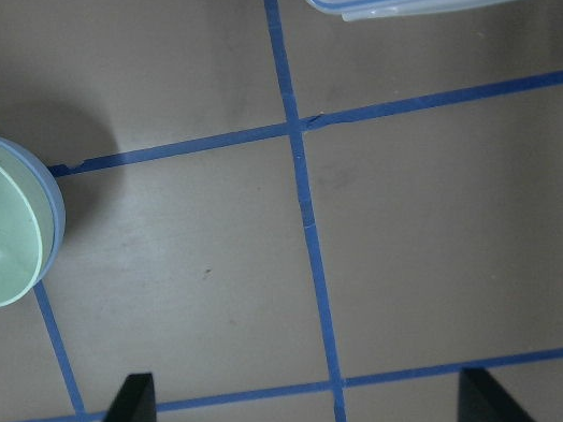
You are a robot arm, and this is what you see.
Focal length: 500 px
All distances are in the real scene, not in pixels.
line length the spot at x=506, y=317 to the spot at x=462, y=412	33 centimeters
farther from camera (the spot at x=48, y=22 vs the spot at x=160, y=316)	the spot at x=160, y=316
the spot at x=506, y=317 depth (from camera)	44 centimeters
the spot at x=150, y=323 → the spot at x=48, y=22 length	27 centimeters
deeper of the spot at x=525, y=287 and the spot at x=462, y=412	the spot at x=525, y=287
